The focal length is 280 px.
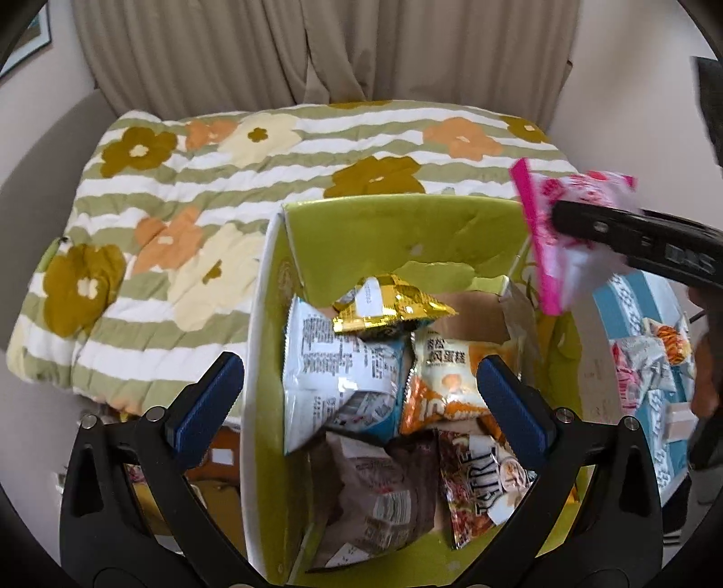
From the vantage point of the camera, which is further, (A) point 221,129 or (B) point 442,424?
(A) point 221,129

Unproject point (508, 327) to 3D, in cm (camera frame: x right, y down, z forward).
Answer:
(17.3, 5.6, 28.9)

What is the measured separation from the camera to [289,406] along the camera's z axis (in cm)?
17.4

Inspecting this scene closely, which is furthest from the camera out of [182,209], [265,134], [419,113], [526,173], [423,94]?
[423,94]

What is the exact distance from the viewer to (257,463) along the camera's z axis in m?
0.120

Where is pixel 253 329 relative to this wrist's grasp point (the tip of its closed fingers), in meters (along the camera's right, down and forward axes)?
(-0.063, -0.005, 0.023)

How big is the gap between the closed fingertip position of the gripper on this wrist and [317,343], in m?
0.066

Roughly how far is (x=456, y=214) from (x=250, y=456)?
24.8 centimetres

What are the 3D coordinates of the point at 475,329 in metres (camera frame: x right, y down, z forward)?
(0.128, 0.055, 0.288)

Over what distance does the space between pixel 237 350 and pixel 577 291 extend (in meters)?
0.502

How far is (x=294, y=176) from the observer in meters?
0.703

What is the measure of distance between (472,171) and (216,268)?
0.737 metres

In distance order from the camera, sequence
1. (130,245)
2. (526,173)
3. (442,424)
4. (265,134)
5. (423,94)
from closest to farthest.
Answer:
(526,173)
(442,424)
(130,245)
(265,134)
(423,94)

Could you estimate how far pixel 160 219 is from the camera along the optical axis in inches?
23.85

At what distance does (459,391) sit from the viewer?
0.209 metres

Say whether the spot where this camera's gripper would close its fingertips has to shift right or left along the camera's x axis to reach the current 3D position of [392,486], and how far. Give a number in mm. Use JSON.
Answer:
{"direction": "right", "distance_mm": 21}

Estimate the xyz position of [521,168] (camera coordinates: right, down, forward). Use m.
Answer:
(0.099, -0.068, 0.141)

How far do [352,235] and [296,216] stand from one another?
54mm

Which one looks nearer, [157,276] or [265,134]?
[157,276]

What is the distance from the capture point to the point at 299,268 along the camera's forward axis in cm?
25.3

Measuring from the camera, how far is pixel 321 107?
2.953ft

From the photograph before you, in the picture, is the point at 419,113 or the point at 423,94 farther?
the point at 423,94

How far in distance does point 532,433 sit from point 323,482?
209 mm

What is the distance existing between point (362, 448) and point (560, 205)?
0.196 meters

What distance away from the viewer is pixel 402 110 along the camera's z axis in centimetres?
90.2

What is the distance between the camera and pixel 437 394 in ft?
0.698

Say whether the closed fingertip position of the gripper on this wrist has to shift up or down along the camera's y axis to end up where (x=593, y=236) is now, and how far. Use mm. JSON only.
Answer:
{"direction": "up", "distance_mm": 56}
